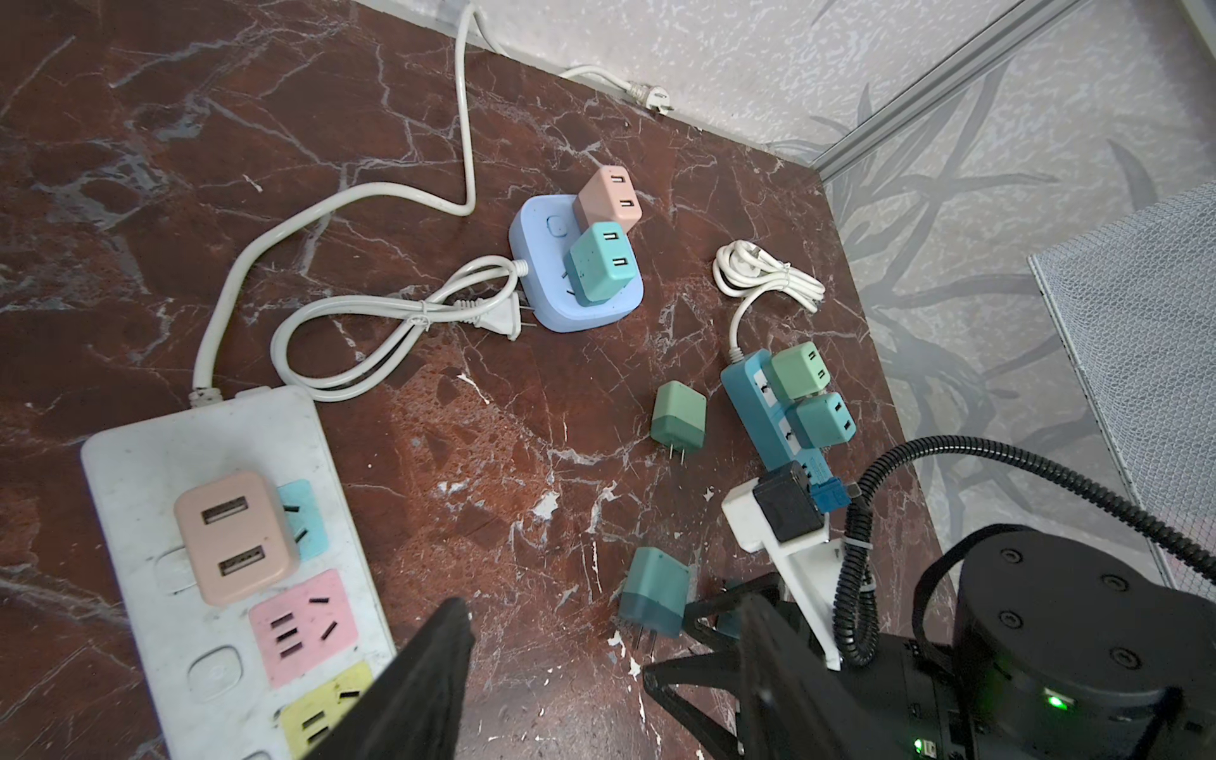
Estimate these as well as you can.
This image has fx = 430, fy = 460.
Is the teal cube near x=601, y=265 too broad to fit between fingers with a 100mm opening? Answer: no
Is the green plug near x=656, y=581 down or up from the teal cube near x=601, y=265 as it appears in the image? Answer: down
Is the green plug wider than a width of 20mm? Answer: yes
